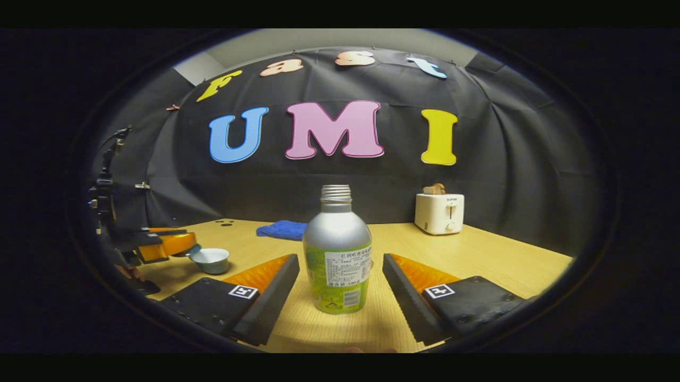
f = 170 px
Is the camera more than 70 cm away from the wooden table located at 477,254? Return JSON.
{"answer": false}

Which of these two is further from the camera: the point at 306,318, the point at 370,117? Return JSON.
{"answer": "point at 370,117"}

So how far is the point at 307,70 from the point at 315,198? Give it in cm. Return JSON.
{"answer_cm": 67.1}

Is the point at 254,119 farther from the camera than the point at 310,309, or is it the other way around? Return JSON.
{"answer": "point at 254,119"}

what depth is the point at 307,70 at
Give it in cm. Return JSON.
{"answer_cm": 56.5}

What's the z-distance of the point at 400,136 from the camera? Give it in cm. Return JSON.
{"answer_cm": 58.9}

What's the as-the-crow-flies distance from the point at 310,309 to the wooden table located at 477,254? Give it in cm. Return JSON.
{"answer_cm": 38.5}

